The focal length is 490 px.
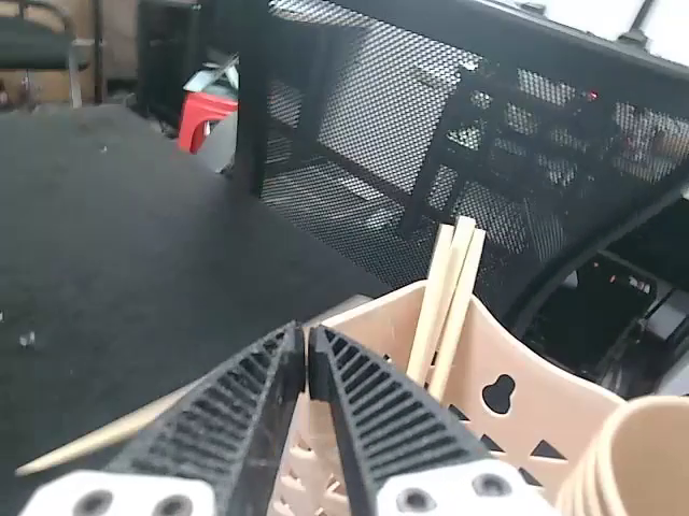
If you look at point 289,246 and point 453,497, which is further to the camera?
point 289,246

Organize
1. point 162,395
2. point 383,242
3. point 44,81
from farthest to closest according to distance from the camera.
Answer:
1. point 44,81
2. point 383,242
3. point 162,395

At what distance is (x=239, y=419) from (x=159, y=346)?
231 mm

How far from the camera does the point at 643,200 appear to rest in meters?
0.438

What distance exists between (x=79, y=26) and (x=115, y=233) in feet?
6.888

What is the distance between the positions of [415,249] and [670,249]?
1269 mm

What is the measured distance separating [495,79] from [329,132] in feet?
0.530

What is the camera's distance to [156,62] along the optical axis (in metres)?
2.074

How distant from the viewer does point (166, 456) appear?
0.083m

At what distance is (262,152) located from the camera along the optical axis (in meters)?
0.515

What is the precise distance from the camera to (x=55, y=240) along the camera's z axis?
360mm

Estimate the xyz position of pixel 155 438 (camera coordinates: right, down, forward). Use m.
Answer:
(-0.032, 0.033, 0.086)

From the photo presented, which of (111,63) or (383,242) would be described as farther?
(111,63)

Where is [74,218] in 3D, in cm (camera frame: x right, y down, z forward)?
(-20.7, -2.6, 38.6)

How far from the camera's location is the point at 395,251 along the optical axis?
1.741ft

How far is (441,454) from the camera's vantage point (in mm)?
83

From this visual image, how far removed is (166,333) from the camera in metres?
0.312

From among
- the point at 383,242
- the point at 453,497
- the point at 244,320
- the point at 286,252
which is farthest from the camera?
the point at 383,242

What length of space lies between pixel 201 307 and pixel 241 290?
0.117 feet

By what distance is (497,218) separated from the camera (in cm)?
47.6

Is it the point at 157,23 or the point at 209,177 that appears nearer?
the point at 209,177

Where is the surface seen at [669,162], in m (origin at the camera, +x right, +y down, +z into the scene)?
(0.277, -0.074, 0.409)

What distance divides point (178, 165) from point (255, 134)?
0.084 m
